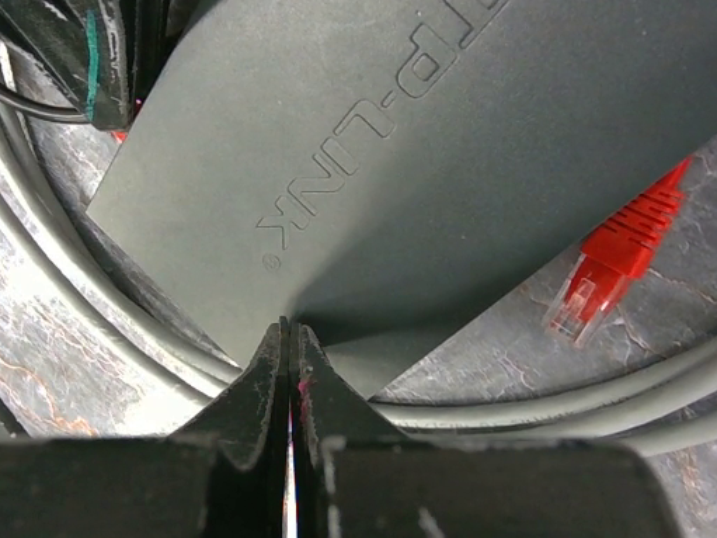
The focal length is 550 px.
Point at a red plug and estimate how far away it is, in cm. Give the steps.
Location: (618, 250)
Opposite edges: (552, 329), (683, 175)
Apparent size = √((683 - 552)² + (329 - 175)²) = 202 px
Real size ≈ 5.0 cm
Distance = focal length × real size / apparent size = 550 × 5.0 / 202 = 13.6 cm
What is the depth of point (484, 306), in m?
0.133
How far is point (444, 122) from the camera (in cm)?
12.1
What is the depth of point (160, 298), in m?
0.202
